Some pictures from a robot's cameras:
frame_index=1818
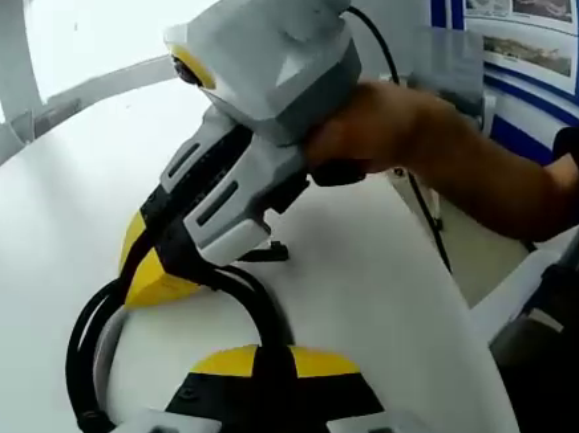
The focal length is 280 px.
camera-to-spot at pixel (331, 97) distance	11.3 centimetres
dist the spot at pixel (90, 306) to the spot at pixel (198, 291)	7.5 centimetres
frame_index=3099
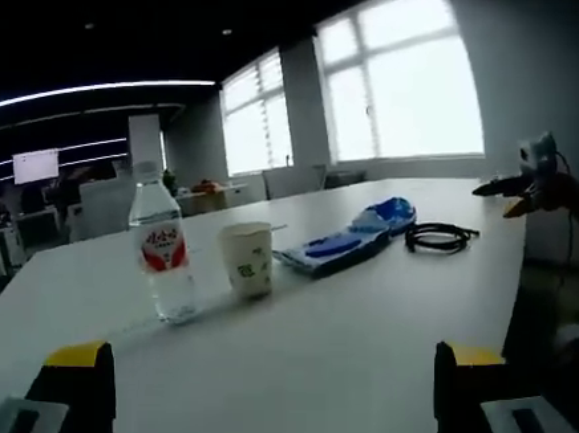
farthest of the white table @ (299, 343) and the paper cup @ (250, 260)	The paper cup
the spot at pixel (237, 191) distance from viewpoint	392.6 centimetres
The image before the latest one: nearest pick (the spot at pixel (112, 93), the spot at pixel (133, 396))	The spot at pixel (133, 396)
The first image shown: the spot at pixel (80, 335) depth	12.7 centimetres
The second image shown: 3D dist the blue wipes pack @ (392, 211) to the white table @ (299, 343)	43.3 centimetres
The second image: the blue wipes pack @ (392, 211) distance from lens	58.2 centimetres
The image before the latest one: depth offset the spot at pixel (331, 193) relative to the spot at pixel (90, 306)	10.6 centimetres
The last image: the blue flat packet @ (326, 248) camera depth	44.5 centimetres
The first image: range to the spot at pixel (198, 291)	16.8 centimetres
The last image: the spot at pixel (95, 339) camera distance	22.8 centimetres
